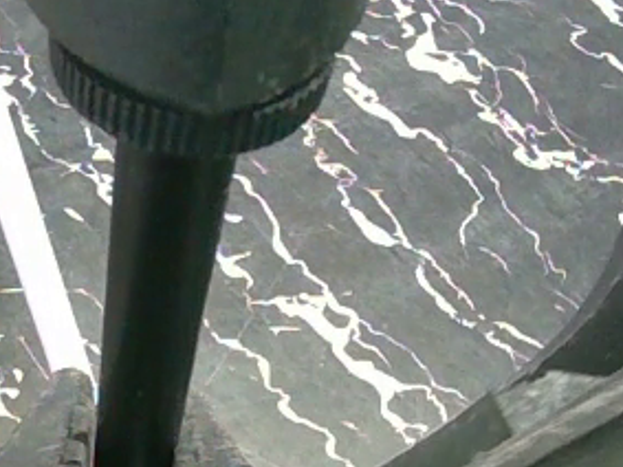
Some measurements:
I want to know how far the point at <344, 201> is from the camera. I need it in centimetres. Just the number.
44.8
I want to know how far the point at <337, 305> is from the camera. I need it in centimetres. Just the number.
40.8
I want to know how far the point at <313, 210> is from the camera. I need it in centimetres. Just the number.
44.1
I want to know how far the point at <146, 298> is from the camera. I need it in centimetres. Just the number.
9.3
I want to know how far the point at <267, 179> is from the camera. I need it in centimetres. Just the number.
44.8
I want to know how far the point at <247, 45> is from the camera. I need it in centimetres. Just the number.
7.0
